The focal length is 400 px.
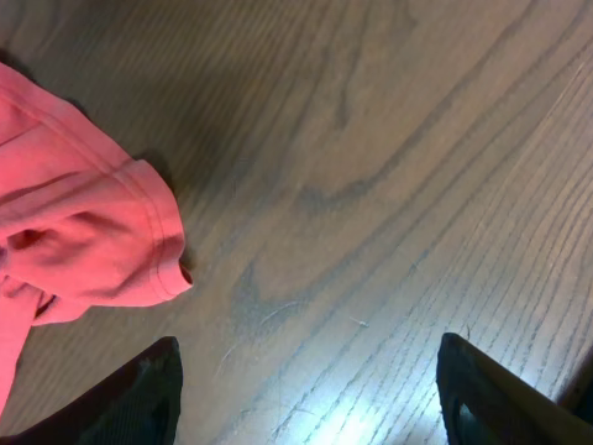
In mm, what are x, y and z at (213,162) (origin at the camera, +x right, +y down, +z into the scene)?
(-50, -36, 243)

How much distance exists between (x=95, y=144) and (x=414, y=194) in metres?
0.20

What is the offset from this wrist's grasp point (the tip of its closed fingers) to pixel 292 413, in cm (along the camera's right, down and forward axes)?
(-0.5, 7.8, 14.1)

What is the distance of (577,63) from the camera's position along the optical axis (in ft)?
0.79

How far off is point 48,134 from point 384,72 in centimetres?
20.8

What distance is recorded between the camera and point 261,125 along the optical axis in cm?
24.3

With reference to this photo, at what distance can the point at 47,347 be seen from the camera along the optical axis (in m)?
0.24

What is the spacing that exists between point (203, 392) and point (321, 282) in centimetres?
9.5

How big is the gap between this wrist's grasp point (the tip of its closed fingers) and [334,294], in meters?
0.14

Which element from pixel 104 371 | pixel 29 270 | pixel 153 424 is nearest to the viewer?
pixel 153 424

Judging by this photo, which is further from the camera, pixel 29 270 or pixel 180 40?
pixel 180 40

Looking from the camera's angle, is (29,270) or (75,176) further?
(75,176)

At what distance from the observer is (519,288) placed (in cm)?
23.5

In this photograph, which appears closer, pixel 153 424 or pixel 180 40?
pixel 153 424

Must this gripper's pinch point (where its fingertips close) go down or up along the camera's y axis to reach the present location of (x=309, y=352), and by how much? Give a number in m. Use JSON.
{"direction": "down", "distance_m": 0.043}

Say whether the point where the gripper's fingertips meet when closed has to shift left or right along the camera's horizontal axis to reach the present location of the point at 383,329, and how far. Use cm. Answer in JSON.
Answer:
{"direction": "right", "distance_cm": 5.0}

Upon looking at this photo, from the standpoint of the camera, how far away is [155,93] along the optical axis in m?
0.25

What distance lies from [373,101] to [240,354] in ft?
0.56

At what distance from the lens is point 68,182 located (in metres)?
0.24

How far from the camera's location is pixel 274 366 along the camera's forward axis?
0.24 m

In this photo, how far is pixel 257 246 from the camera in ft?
0.79

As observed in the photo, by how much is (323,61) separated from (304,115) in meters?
0.04

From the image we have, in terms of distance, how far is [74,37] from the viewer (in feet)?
0.82

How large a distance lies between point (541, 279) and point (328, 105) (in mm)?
166

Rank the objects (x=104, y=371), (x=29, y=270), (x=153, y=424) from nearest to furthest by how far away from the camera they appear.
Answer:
(x=153, y=424), (x=29, y=270), (x=104, y=371)

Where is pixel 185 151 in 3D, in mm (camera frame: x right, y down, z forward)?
(-67, -43, 244)

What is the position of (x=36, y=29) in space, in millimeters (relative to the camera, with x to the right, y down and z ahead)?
(-161, -120, 250)
